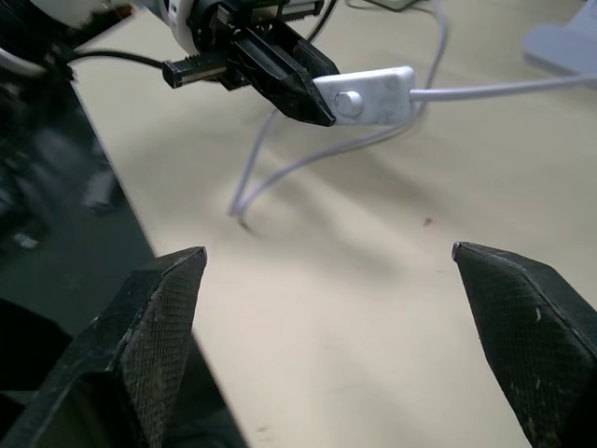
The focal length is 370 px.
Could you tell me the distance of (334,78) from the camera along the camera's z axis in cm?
17.5

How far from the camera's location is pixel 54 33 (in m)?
0.244

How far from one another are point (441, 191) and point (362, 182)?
0.056 metres

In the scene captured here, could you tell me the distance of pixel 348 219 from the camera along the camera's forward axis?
26.0cm

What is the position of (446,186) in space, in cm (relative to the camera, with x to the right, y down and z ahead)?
(10.5, -2.6, 25.3)

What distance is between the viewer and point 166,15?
8.50 inches

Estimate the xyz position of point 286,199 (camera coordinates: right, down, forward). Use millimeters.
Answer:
(-5, -19, 286)

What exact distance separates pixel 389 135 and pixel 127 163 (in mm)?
252

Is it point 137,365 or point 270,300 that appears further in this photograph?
point 270,300

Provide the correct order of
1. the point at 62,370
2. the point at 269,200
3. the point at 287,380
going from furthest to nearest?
the point at 269,200 > the point at 287,380 > the point at 62,370

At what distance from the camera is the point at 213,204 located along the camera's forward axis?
30.3cm

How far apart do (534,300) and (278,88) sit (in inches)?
6.22

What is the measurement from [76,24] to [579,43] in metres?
0.364

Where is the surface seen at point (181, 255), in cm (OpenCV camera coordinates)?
(-2.8, 0.8, 9.3)

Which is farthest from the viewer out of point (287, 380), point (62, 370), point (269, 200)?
point (269, 200)

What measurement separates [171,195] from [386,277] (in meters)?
0.199

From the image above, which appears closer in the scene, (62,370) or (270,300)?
(62,370)

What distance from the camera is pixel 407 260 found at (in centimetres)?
23.0

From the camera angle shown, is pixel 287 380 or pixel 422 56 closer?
pixel 287 380

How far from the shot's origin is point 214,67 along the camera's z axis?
207 mm

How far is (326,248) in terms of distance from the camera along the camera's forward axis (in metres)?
0.252

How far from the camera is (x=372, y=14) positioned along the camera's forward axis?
394 millimetres
